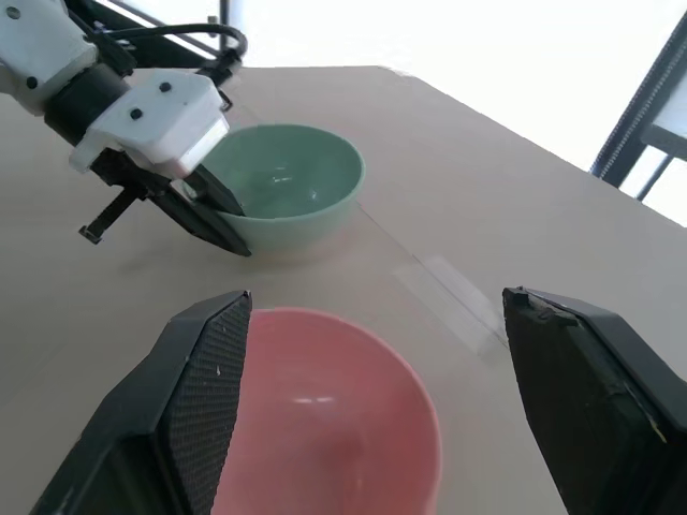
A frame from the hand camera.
> I need to know which of the surface at (419, 223) and the surface at (261, 236) is farther from the camera. Tell me briefly.
I think the surface at (419, 223).
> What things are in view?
A pink bowl, a green bowl, a white and black robot arm, black gripper fingers and clear tape on a table are in view.
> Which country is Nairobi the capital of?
Kenya
> Next, the distance between the green bowl seen at (291, 182) and the surface at (209, 114). Use centimeters. A rough figure will do. Tell me briefly.
Best guess: 18 cm.
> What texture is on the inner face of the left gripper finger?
A fine grid of small bumps
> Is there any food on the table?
No, there is no food on the table.
